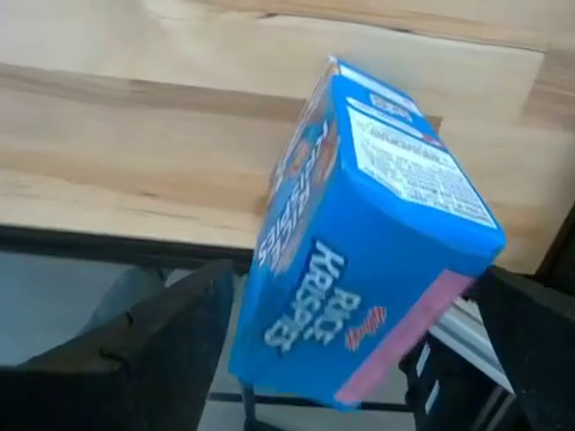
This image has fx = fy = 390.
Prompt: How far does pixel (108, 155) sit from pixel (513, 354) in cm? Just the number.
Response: 20.4

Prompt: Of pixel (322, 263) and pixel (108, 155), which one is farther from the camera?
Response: pixel (108, 155)

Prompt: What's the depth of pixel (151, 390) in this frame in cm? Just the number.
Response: 6.6

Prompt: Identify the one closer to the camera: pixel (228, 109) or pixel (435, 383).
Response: pixel (228, 109)

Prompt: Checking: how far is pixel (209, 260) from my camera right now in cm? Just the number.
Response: 24.6

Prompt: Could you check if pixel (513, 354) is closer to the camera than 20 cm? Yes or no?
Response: Yes.

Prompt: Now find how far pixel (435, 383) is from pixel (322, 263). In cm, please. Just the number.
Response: 32.1

